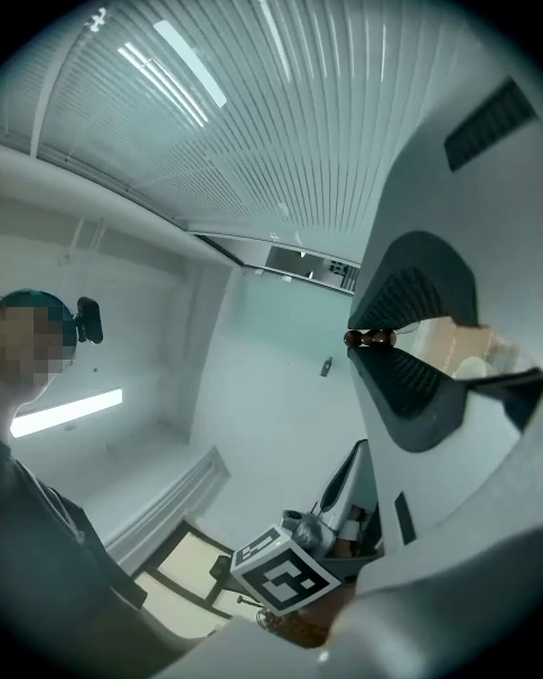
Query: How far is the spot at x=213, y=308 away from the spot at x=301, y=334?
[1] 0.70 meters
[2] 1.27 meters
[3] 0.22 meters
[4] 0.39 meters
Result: 2
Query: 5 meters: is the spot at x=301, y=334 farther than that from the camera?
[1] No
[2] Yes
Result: 1
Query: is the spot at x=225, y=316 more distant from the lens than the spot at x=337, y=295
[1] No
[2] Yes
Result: 2
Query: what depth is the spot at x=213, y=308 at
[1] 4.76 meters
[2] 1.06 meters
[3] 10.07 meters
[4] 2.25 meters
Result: 4
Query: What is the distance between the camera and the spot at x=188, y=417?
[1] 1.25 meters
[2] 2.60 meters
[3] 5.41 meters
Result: 2
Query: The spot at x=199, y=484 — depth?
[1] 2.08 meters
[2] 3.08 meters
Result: 1
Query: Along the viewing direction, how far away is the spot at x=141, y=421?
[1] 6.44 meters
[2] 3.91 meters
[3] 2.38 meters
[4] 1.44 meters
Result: 3
